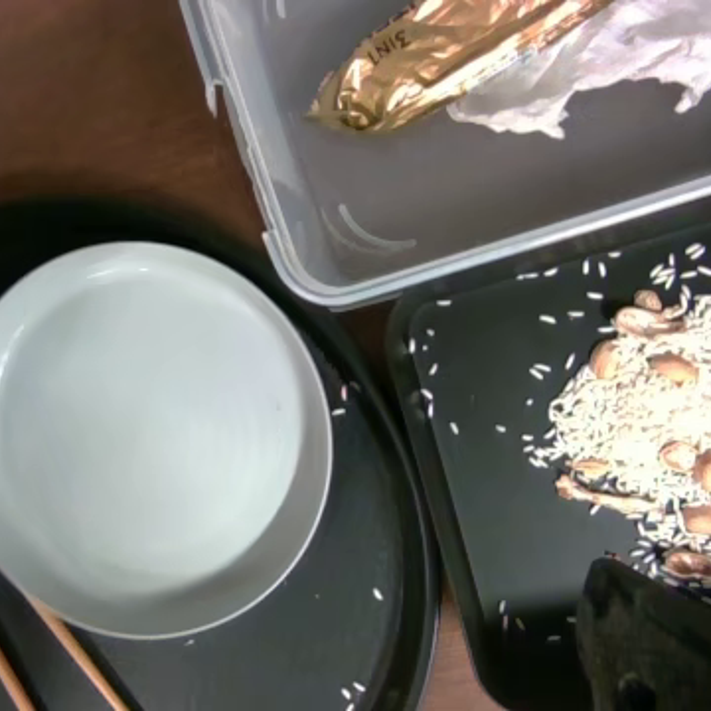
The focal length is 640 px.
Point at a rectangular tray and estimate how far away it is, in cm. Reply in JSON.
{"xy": [524, 540], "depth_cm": 29.0}
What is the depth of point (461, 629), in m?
0.29
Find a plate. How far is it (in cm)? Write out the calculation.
Location: (147, 453)
Opposite edges: (141, 243), (141, 636)
Size in pixels = 636 - 243 = 393 px
Real size: about 19.8 cm
Distance from the camera = focal length * real size / size in pixels = 640 * 19.8 / 393 = 32.2 cm
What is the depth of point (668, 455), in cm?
27.3
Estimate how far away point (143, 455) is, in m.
0.32
